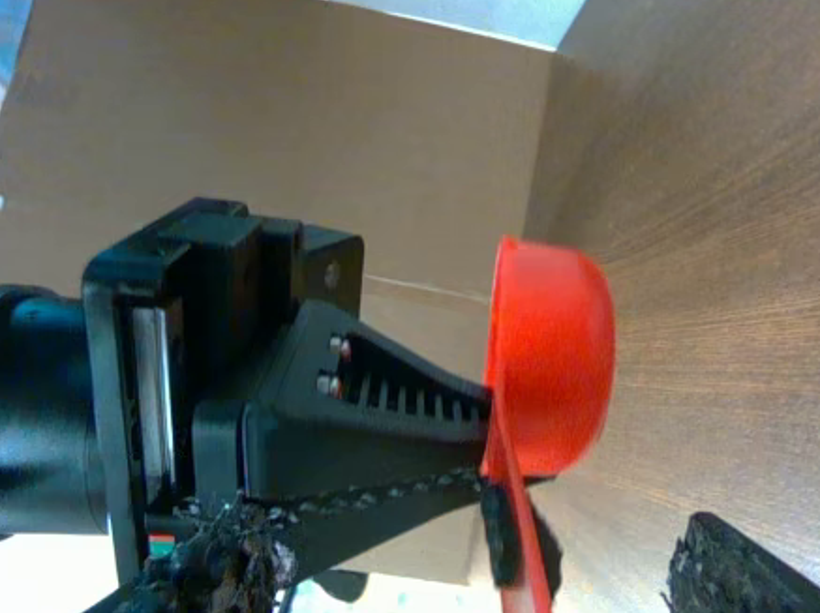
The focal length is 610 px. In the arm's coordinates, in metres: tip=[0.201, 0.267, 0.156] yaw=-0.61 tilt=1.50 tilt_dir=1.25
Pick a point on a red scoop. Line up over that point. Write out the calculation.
Red scoop: at (556, 362)
Spot straight below the gripper: (528, 545)
Gap right in the image ≈ -0.006 m (measured in the arm's xy plane; from this camera angle, the point appears right of the landing spot)
Gap up in the image ≈ 0.049 m
Image right, in the arm's axes = (cos(yaw), sin(yaw)) = (cos(-0.61), sin(-0.61)) = (0.820, -0.573)
Image up, in the arm's axes = (-sin(yaw), cos(yaw)) = (0.573, 0.820)
Move = gap right · image right + gap up · image up = -0.006 · (0.820, -0.573) + 0.049 · (0.573, 0.820) = (0.023, 0.044) m
New position = tip + move = (0.201, 0.267) + (0.023, 0.044) = (0.224, 0.311) m
Distance to move = √(0.023² + 0.044²) = 0.050 m
Lined up before moving (within 0.02 m)? 0.050 ≥ 0.02, so no
